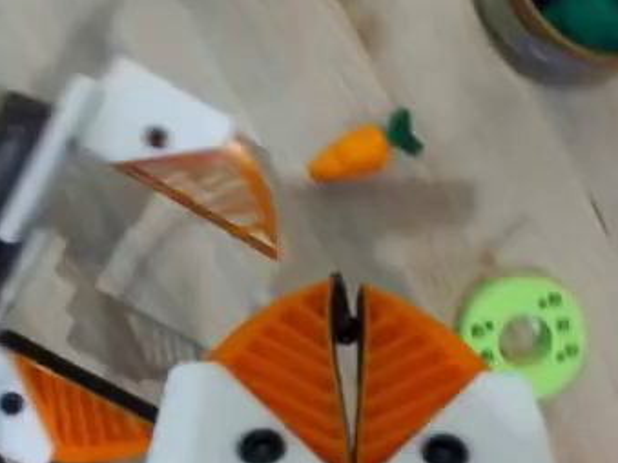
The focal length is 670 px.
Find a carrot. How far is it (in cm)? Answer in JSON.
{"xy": [354, 157], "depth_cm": 42.7}
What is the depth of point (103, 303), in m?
0.454
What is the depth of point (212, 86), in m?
0.441
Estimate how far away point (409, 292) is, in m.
0.469
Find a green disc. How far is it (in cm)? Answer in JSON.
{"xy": [520, 305], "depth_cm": 45.4}
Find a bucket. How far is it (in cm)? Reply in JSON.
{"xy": [544, 55], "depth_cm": 40.0}
